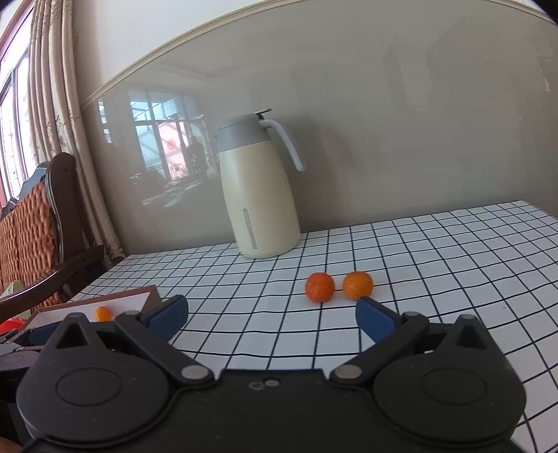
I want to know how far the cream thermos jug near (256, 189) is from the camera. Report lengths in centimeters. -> Roughly 45.4 centimeters
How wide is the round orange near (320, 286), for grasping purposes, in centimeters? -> Roughly 3.7 centimeters
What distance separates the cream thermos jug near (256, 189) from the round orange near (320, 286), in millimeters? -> Roughly 220 millimeters
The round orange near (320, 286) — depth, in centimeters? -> Roughly 31.4 centimeters
